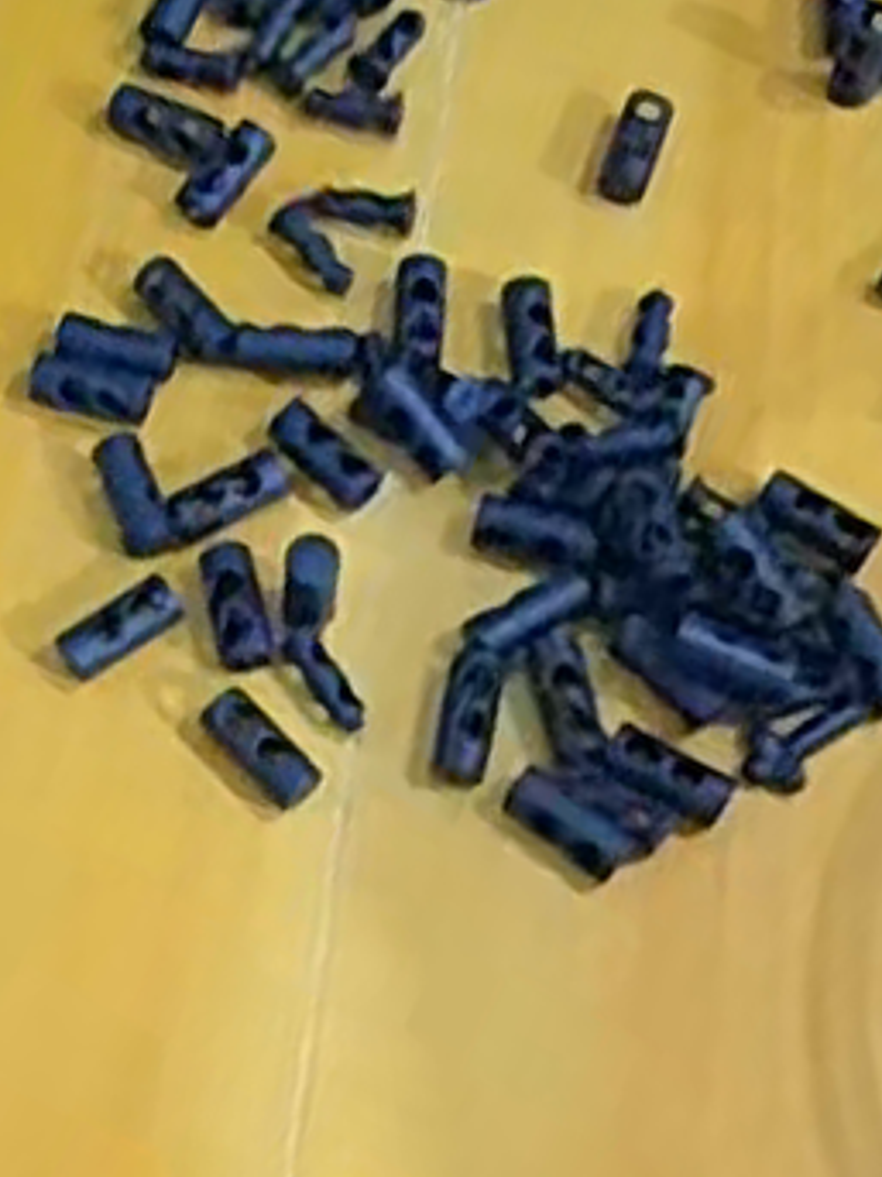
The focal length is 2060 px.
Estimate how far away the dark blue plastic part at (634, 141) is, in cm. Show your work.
Edges: (652, 90), (613, 207)
Physical size ≈ 2.0 cm
Size in the image = √((652 - 613)² + (207 - 90)²) = 123 px
Distance = focal length × physical size / size in the image = 2060 × 2.0 / 123 = 33.5 cm
